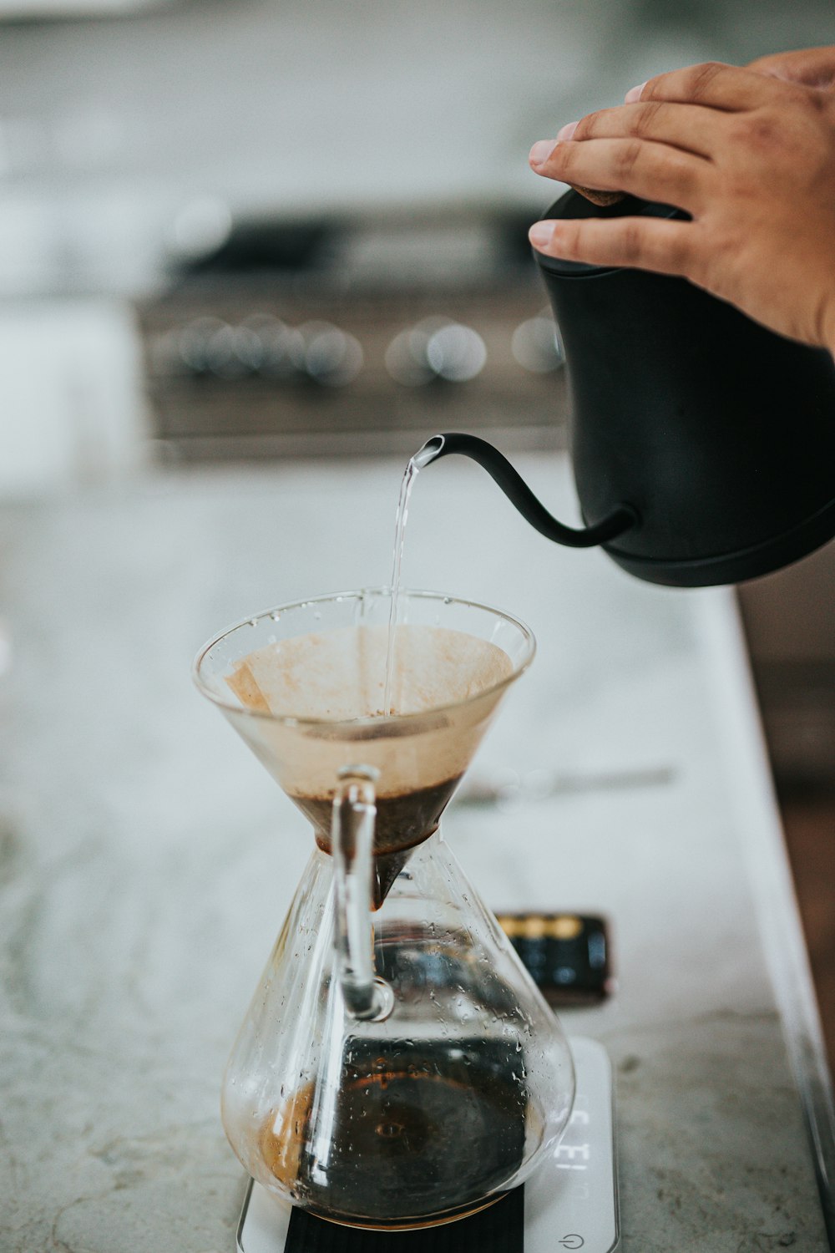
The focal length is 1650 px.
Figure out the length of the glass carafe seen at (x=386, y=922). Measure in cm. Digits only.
22.1
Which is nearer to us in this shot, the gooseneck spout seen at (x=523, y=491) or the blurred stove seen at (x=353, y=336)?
gooseneck spout
